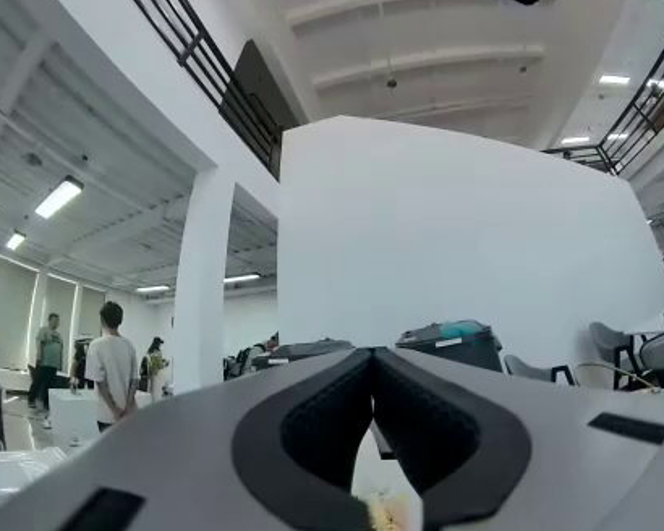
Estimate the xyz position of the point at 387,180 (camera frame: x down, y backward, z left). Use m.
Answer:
(-0.870, -2.358, -0.563)

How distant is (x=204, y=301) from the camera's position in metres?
1.471

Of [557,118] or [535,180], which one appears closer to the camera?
[535,180]

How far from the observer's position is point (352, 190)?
244.6 centimetres

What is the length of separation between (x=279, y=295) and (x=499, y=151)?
2.757 m

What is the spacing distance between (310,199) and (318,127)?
112.7cm

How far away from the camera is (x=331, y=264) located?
2.305m

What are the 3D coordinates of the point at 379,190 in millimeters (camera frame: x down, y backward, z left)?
(-759, -2354, -474)

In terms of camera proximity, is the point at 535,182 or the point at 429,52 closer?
the point at 535,182

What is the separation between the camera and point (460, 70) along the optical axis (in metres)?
4.121

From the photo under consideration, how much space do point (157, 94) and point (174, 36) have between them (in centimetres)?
85.5

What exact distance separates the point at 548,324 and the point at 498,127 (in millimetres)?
6928

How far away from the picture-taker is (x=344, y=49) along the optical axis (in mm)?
4002

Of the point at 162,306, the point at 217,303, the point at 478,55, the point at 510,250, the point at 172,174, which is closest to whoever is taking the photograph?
the point at 217,303

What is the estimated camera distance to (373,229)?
226.8 cm

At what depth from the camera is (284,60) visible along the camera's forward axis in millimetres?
3237

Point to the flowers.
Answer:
(387, 526)

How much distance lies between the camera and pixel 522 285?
5.695ft
